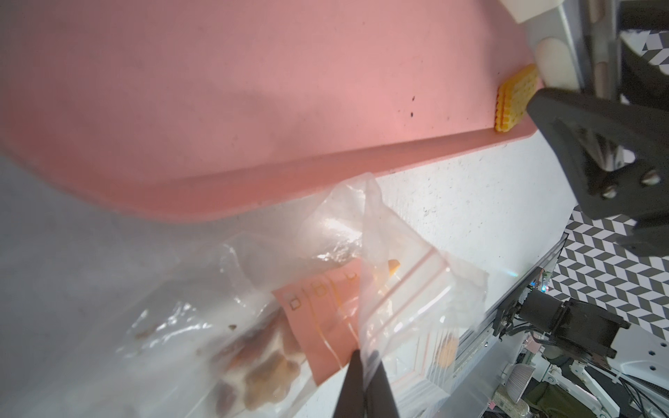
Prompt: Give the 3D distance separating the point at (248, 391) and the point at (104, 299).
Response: ~6.8 cm

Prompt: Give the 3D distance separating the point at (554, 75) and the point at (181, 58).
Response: ~16.7 cm

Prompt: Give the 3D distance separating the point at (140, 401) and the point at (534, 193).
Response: ~42.0 cm

